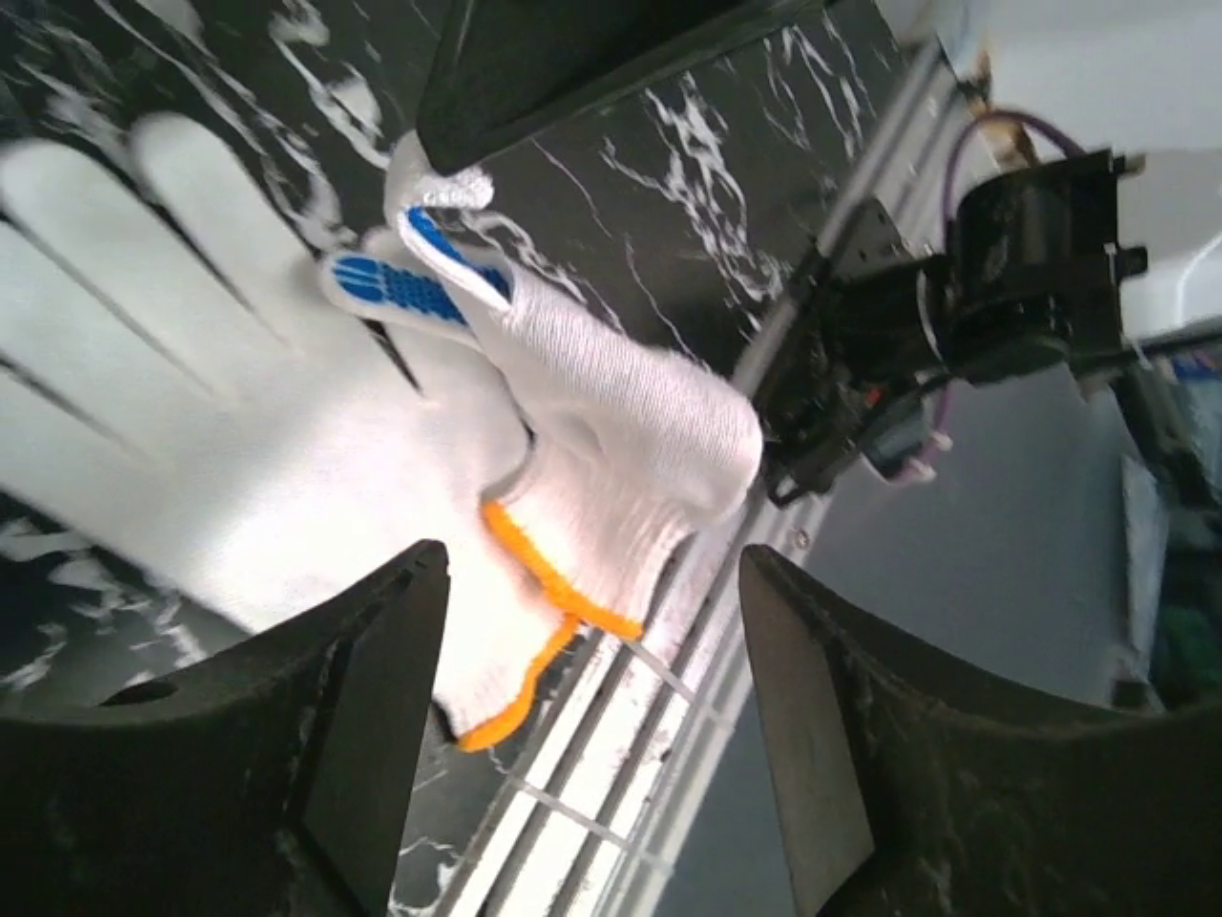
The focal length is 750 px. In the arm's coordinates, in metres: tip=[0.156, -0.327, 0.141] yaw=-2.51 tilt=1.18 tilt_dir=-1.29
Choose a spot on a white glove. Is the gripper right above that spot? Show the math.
White glove: pixel (210, 421)
Going straight down, the gripper lands at: (345, 576)
Offset right in the picture ≈ -0.047 m
Offset up in the picture ≈ 0.044 m
Picture right, in the arm's axes = (cos(yaw), sin(yaw)) = (cos(-2.51), sin(-2.51)) = (-0.807, -0.590)
Picture up, in the arm's axes = (-sin(yaw), cos(yaw)) = (0.590, -0.807)
Move = offset right * picture right + offset up * picture up = -0.047 * (-0.807, -0.590) + 0.044 * (0.590, -0.807) = (0.064, -0.008) m
New position = tip + move = (0.156, -0.327) + (0.064, -0.008) = (0.220, -0.335) m
Length of the move = sqrt(0.064^2 + (-0.008)^2) = 0.064 m
Lined up (within 0.02 m)? 0.064 >= 0.02, so no
